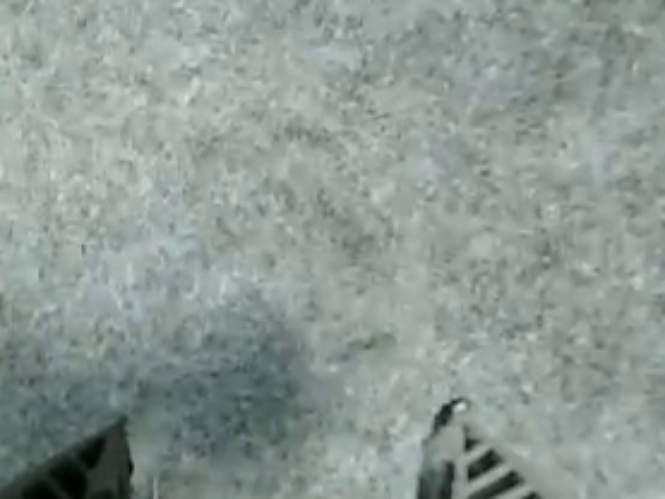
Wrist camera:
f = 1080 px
Point <291, 368> and point <181, 380>: distance? Give it in cm. Answer: 1.6 centimeters
What depth does the camera see point <291, 368> at? Give it in cm. Answer: 15.0 centimeters
In this picture, how far from the camera is point <327, 34>? Give it in cm. Answer: 15.4 centimeters
the camera and point <409, 332> more than 30 centimeters apart? Answer: no
depth from camera for point <253, 185>
Give it in cm. Answer: 15.3 centimeters
From point <483, 123>, how far is point <253, 185>? Give it in cm. Answer: 3.2 centimeters
What depth does the camera see point <483, 123> at? Give it in cm. Answer: 15.2 centimeters
what's the real distance point <162, 373> to point <327, 34>
Give it in cm. Answer: 5.3 centimeters
